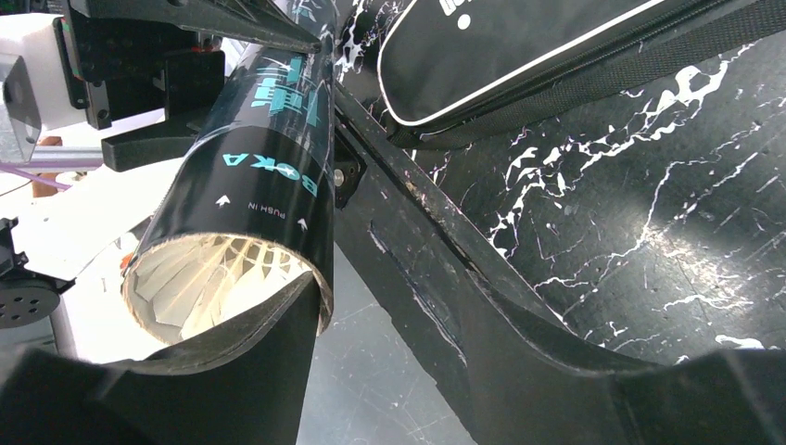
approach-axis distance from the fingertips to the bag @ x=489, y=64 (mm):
203
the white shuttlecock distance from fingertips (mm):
72
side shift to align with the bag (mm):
right 72
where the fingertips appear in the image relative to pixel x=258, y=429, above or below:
above
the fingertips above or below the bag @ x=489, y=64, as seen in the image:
below
